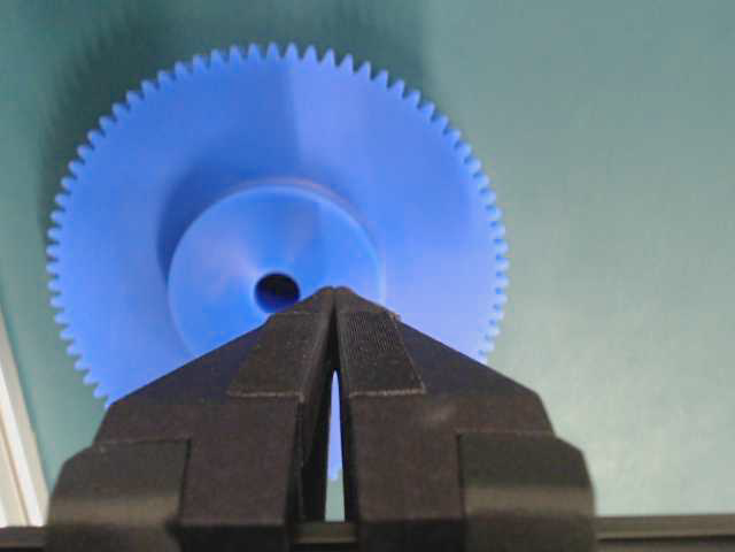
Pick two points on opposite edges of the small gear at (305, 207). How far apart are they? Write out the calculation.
Real span ≈ 11.6 cm
Opposite edges: (51, 238), (489, 186)
Apparent span = √((489 − 51)² + (238 − 186)²) = 441 px
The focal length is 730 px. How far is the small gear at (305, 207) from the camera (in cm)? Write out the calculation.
Distance from the camera = focal length × real span ÷ apparent span = 730 × 11.6 ÷ 441 = 19.2 cm
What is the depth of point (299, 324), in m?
0.132
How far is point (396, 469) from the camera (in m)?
0.088
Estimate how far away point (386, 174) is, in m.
0.189
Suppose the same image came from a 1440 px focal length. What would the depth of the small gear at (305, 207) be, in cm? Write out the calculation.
Distance from the camera = focal length × real span ÷ apparent span = 1440 × 11.6 ÷ 441 = 37.9 cm
